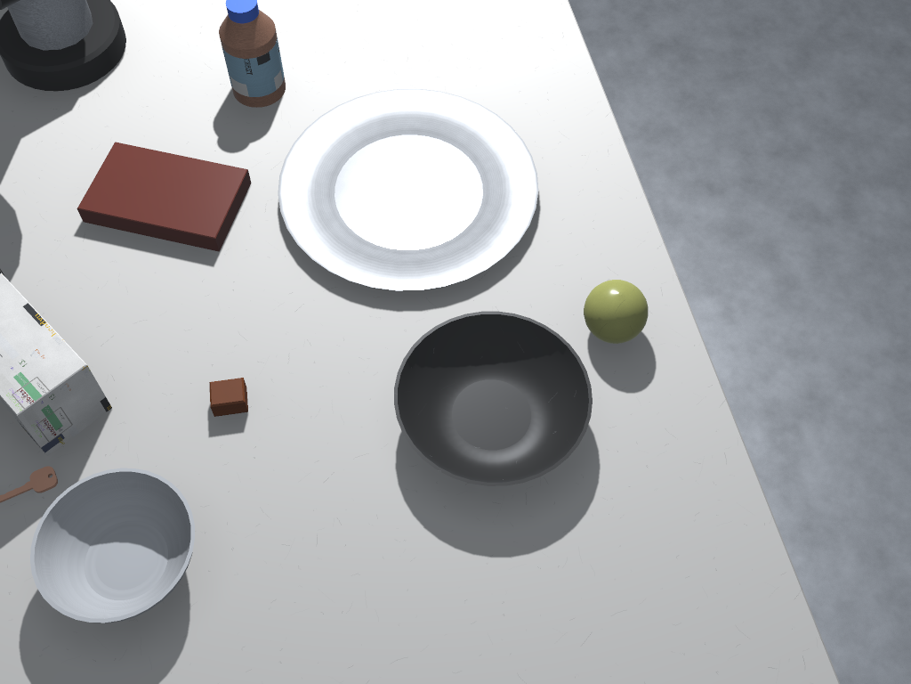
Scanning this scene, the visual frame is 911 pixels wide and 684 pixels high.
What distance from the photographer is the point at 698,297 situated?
5.657ft

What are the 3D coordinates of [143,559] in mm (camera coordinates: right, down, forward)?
(-248, 173, 829)

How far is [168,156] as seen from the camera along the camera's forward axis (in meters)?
1.025

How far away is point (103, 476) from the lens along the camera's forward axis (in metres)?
0.826

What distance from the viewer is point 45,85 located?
108.7 centimetres

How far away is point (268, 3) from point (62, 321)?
449 mm

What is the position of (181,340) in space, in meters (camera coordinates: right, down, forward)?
(-0.247, -0.001, 0.940)

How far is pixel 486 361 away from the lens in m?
0.923

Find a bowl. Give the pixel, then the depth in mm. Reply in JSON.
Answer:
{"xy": [112, 545], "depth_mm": 835}

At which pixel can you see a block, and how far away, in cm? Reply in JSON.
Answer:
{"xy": [229, 396], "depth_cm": 88.8}

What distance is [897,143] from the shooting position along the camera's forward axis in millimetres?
1904

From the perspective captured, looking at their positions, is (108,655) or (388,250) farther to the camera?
(388,250)

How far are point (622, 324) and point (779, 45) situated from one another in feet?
4.450

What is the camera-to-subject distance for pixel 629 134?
191.1 centimetres

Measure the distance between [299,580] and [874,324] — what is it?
1.209 meters

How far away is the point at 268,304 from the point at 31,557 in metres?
0.302

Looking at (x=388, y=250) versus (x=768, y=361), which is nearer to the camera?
(x=388, y=250)

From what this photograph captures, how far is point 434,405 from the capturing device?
90.0 cm

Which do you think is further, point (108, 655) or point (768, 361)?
point (768, 361)
